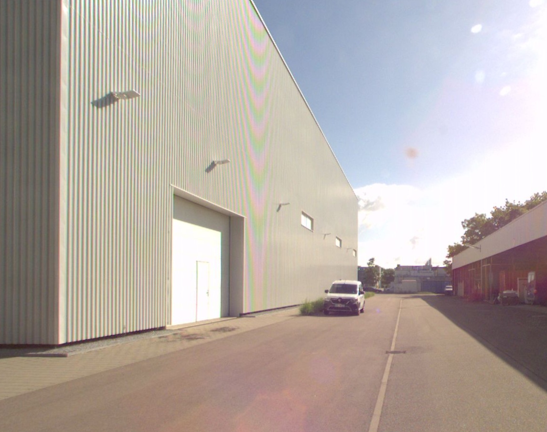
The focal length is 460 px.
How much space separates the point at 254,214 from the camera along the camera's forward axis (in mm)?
23270

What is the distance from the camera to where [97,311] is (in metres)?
12.1

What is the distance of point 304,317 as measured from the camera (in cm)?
2124

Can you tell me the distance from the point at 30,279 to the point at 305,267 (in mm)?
23635

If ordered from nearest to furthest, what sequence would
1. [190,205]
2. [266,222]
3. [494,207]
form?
[190,205] → [266,222] → [494,207]

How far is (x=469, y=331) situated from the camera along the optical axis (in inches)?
526

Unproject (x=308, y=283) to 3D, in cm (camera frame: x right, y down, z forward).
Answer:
(272, 490, 3455)

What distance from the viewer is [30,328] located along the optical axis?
36.4 feet

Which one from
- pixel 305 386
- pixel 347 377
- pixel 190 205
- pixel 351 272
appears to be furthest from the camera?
pixel 351 272

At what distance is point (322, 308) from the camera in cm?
2518

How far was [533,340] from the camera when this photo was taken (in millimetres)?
10569

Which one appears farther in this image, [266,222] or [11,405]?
[266,222]

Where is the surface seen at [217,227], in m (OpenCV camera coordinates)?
(-2.08, 0.56, 20.76)

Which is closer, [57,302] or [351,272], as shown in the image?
[57,302]

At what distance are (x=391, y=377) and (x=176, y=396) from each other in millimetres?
3336

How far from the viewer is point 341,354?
33.7 feet

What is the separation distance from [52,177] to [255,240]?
12605 millimetres

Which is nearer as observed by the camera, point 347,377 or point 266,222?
point 347,377

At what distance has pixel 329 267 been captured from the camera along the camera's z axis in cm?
4337

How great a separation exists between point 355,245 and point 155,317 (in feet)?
175

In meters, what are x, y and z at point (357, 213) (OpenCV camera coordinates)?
(12.70, -0.53, 69.29)

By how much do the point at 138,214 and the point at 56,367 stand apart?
18.0 feet

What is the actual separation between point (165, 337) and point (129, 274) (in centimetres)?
188
